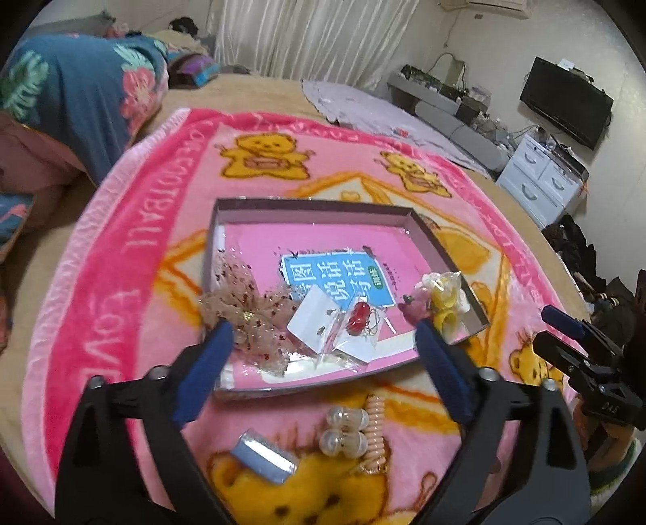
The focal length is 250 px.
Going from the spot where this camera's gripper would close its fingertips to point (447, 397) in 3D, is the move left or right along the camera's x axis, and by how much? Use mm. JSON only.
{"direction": "right", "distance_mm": 47}

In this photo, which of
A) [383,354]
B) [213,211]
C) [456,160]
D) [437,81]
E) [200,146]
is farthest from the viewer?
[437,81]

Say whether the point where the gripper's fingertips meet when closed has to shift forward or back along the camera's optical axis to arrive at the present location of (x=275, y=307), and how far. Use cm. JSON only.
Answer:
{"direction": "forward", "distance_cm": 9.0}

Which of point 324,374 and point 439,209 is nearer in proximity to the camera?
point 324,374

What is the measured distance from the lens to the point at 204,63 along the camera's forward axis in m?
0.853

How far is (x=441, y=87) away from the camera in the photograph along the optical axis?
76.16 inches

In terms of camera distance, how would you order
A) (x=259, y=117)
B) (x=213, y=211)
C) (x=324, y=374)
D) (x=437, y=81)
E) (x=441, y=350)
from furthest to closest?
(x=437, y=81), (x=259, y=117), (x=213, y=211), (x=324, y=374), (x=441, y=350)

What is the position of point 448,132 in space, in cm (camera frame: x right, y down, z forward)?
(109.4, -108.3, 175.5)

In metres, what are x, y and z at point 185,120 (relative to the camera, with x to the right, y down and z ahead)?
(-0.323, -0.323, 0.460)

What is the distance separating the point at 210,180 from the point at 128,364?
0.992ft

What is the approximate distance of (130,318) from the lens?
0.619 feet

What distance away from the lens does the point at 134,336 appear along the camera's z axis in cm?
17.8

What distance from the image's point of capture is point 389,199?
46.5 cm

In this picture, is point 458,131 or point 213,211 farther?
point 458,131

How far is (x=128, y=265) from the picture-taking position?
0.227 metres

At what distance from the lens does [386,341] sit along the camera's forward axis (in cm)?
24.6

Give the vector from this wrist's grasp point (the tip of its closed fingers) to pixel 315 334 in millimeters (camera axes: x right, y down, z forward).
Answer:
(-6, 35, 89)

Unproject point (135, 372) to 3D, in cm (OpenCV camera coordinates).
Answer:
(-16.5, 10.1, 15.6)

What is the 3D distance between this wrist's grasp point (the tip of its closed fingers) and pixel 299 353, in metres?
0.101

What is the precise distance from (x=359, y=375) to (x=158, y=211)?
32.5 cm

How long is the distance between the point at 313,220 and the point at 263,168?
0.162m

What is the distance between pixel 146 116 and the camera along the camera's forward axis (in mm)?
330

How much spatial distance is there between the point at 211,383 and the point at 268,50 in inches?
108.97

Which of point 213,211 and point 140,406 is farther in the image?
point 213,211

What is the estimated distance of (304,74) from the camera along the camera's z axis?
6.851 ft

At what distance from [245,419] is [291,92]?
1253mm

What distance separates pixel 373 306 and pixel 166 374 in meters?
0.231
